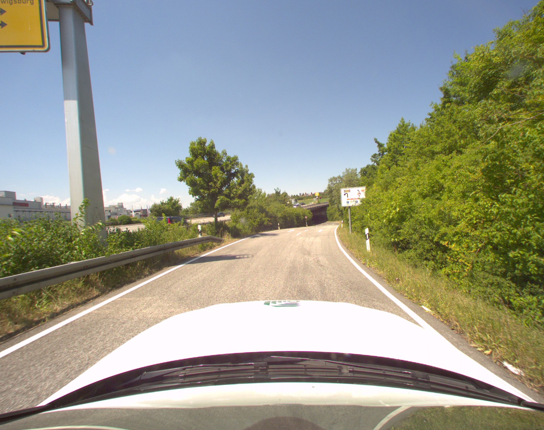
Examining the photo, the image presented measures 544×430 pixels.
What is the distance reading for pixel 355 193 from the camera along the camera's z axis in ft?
59.0

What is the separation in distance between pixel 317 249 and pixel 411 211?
4153 mm

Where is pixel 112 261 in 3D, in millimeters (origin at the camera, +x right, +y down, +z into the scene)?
(-3696, 1067, 5267)

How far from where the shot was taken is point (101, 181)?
21.0 ft

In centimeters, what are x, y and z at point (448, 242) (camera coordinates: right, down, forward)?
(459, 70, 560)

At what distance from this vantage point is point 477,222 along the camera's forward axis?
4720mm

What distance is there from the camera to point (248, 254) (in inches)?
350

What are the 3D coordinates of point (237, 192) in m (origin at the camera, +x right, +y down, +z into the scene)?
(-2.72, -1.75, 17.49)

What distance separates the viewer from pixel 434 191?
747 cm

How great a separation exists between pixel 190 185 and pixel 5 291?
1265cm

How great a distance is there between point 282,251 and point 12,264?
7.47 m

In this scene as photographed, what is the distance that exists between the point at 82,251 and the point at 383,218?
9.45m

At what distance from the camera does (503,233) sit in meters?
3.43

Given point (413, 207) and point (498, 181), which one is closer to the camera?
point (498, 181)

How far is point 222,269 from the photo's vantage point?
648 centimetres

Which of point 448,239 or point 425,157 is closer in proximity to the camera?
point 448,239

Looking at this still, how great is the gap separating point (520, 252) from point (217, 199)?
15.8m

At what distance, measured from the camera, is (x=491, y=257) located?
378cm

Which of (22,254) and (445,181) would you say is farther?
(445,181)

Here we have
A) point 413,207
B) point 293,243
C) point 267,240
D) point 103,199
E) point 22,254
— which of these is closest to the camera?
point 22,254

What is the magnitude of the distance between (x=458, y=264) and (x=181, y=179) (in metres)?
17.5

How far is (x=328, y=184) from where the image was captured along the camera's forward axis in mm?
54740

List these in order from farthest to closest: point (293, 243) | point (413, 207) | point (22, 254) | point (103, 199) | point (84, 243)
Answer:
point (293, 243) → point (413, 207) → point (103, 199) → point (84, 243) → point (22, 254)
